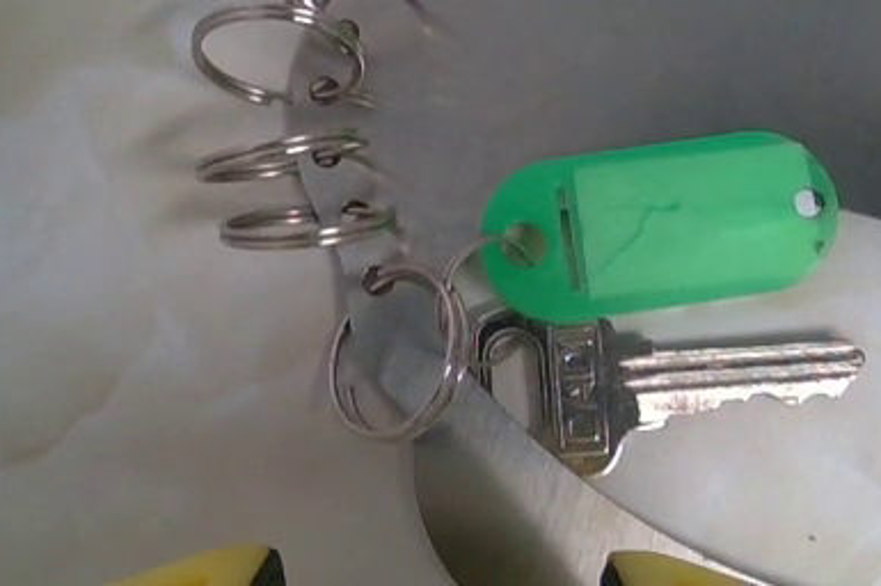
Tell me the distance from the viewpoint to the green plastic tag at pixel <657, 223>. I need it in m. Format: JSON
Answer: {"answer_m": 0.12}
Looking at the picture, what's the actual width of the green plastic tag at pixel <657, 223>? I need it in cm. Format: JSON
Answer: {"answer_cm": 2}
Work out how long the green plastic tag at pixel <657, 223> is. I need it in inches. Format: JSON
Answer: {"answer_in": 2}
